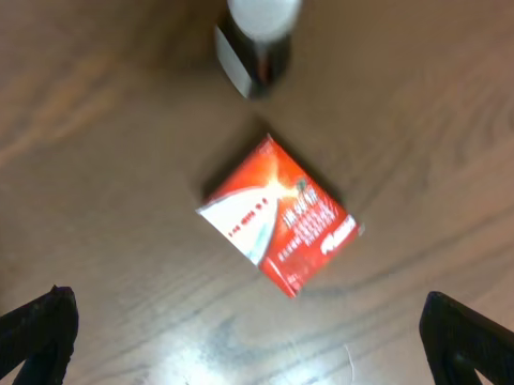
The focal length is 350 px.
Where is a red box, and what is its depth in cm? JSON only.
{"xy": [277, 227], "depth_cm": 22.7}
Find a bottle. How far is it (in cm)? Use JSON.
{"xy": [256, 34], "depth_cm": 15.9}
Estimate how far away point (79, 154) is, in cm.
25.0
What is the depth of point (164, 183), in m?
0.26
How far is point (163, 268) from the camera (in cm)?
25.7
